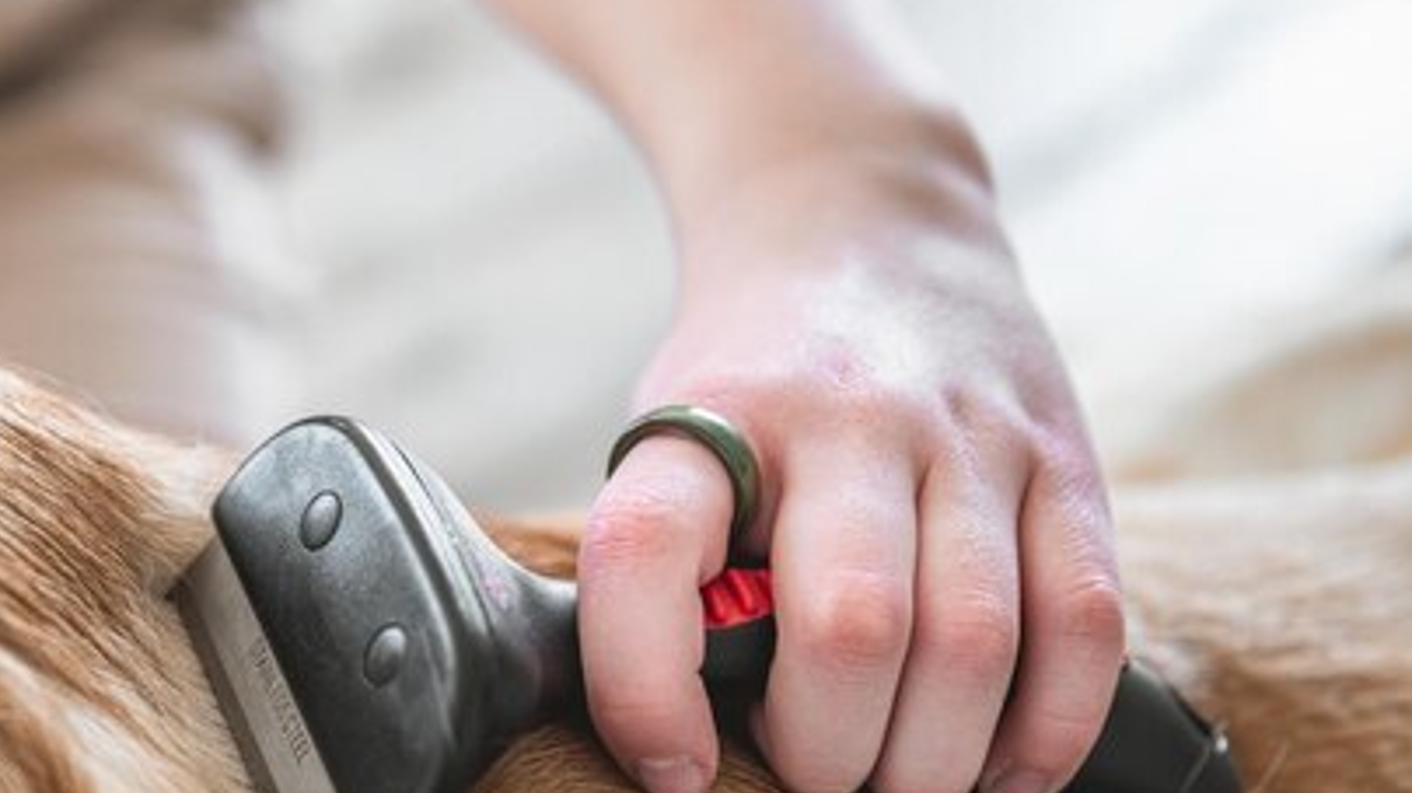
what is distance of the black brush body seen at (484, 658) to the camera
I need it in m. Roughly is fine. ~0.47 m
